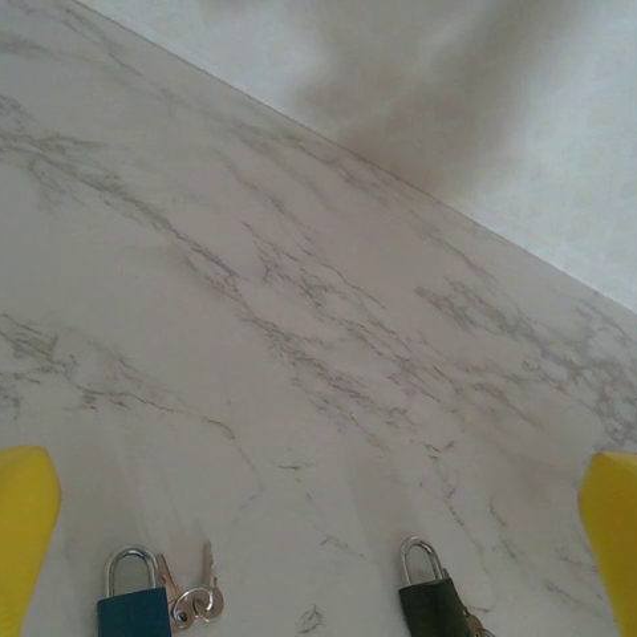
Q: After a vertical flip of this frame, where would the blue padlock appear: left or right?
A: left
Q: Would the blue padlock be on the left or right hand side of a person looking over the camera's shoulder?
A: left
